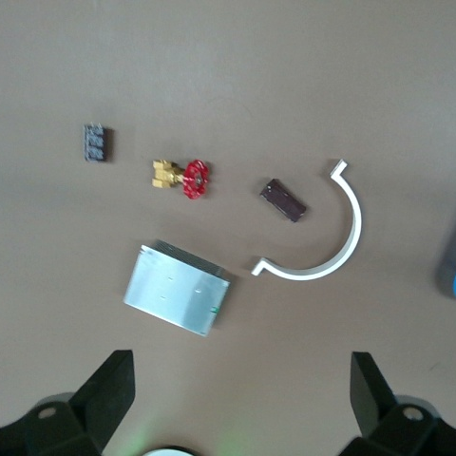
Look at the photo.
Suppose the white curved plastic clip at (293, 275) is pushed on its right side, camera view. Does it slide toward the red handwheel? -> yes
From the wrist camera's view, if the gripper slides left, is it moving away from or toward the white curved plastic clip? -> away from
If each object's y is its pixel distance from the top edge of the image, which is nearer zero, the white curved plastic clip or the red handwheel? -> the red handwheel
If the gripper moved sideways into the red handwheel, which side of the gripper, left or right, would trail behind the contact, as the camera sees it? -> right
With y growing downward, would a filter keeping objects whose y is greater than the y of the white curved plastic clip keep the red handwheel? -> no
